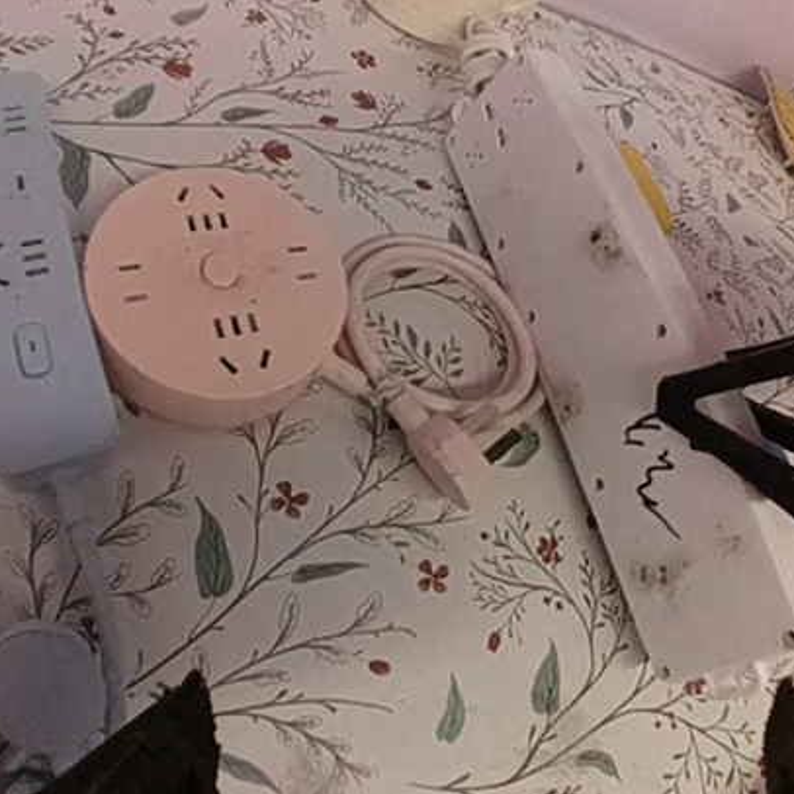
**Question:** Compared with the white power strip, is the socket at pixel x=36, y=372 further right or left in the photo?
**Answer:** left

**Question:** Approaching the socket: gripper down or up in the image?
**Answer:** up

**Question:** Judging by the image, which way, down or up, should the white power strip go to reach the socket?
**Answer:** up

